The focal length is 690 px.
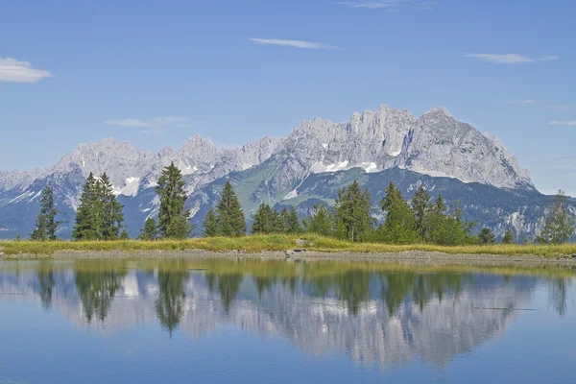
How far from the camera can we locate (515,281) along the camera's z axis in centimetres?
6569

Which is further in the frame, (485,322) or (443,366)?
(485,322)

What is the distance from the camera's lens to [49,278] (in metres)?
63.3

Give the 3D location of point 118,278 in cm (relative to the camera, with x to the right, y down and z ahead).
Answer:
(-1554, 797, 6338)

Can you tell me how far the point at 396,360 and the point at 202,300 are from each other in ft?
68.5

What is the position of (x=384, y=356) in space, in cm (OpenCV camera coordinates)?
(471, 804, 3375)

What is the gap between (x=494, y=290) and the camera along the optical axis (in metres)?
58.2

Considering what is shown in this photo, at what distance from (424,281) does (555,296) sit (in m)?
12.1

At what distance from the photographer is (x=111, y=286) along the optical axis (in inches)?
2286

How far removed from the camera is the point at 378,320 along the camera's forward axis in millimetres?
43219

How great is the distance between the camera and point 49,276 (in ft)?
213

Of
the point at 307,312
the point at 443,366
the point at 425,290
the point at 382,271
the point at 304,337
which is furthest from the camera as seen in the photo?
the point at 382,271

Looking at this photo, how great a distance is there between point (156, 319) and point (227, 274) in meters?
25.2

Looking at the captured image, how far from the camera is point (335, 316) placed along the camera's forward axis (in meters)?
44.4

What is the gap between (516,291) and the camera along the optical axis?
58.0 m

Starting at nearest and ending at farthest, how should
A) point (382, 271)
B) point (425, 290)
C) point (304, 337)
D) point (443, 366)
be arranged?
point (443, 366) → point (304, 337) → point (425, 290) → point (382, 271)

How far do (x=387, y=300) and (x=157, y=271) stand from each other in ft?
95.4

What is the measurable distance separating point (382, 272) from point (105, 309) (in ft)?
115

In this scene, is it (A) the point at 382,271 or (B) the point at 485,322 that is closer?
(B) the point at 485,322

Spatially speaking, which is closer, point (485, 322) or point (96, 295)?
point (485, 322)

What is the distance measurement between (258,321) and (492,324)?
14457 millimetres

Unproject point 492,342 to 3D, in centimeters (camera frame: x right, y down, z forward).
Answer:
(1113, 816, 3753)

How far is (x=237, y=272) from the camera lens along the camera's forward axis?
71062 millimetres
